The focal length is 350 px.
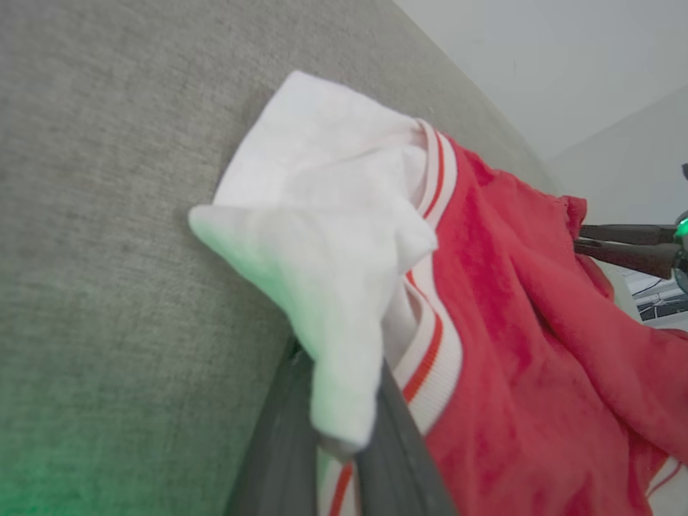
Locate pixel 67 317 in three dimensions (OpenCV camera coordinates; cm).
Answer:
(-6.0, 1.3, 7.4)

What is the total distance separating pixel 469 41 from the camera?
477 mm

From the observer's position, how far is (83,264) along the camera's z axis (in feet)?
0.26

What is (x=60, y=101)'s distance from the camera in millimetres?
84

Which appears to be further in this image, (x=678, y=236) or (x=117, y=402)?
(x=678, y=236)

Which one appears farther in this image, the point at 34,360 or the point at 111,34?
the point at 111,34

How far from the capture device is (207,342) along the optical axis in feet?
0.30

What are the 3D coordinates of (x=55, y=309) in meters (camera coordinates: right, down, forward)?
(-0.062, 0.011, 0.073)

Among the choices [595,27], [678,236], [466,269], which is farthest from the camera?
[595,27]

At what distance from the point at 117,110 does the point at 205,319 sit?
0.06 metres

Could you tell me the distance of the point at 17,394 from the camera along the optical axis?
0.07 metres

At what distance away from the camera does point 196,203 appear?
98 mm

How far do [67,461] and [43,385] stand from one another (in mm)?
16

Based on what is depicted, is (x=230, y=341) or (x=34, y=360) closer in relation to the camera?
(x=34, y=360)

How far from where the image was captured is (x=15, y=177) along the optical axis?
7.4cm

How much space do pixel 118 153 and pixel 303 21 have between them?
114 millimetres

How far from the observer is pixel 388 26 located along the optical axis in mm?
222

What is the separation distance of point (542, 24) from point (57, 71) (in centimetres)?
56.5

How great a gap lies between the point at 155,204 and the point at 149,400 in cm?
4.8

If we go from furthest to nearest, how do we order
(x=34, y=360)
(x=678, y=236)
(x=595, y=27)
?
(x=595, y=27), (x=678, y=236), (x=34, y=360)

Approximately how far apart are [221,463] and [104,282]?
52 millimetres

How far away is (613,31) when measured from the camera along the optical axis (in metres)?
0.47

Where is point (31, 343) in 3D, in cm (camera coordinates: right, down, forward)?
(-6.4, 1.8, 6.9)
